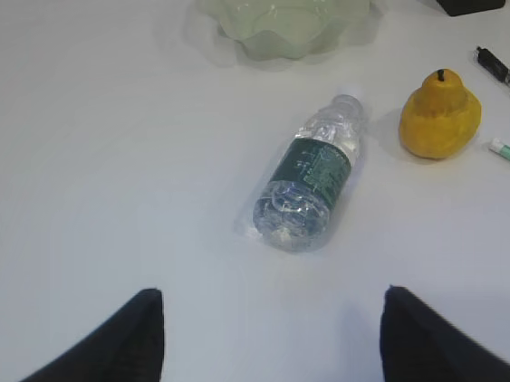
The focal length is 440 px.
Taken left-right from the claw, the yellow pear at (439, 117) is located 14.8 cm to the right.
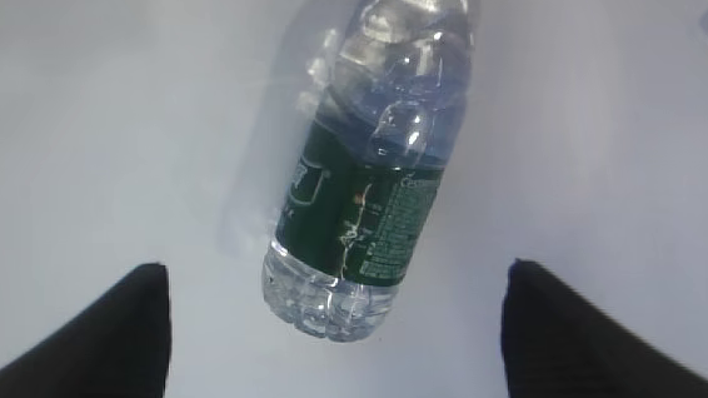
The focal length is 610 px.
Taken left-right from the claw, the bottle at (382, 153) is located 1.9 cm to the right.
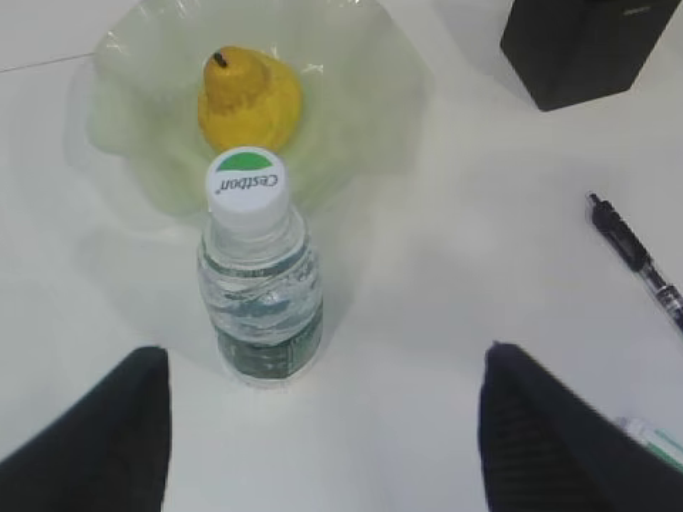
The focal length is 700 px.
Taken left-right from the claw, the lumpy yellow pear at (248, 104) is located 4.4 cm to the left.
